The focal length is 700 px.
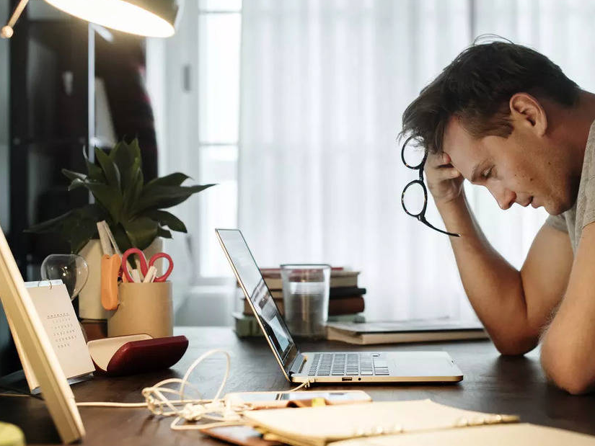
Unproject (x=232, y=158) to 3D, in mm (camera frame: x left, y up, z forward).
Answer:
(297, 296, 3255)

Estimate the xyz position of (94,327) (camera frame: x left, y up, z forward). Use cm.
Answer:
(35, -18, 124)

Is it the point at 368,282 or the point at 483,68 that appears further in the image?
the point at 368,282

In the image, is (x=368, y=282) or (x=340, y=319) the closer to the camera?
(x=340, y=319)

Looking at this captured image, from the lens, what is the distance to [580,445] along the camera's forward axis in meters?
0.56

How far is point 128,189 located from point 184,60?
2.01m

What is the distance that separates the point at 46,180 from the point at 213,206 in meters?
1.30

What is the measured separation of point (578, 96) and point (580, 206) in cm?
31

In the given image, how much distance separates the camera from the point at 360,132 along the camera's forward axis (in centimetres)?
317

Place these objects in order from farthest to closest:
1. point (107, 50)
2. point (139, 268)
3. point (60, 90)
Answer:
point (107, 50)
point (60, 90)
point (139, 268)

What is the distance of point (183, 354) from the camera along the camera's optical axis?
1.16 metres

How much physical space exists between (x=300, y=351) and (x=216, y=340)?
281mm

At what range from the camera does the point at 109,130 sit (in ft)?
8.19

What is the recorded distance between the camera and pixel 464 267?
1.53 meters

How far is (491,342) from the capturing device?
1.49m

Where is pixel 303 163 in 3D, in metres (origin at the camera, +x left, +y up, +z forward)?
(-0.03, 0.27, 3.18)

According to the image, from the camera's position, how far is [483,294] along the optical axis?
146cm

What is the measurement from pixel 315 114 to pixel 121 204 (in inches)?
76.5

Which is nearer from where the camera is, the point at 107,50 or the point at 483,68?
the point at 483,68

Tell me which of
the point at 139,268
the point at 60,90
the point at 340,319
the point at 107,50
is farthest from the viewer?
the point at 107,50

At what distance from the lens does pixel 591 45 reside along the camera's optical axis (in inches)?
122

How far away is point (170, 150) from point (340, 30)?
95cm

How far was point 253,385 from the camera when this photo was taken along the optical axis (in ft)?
3.28
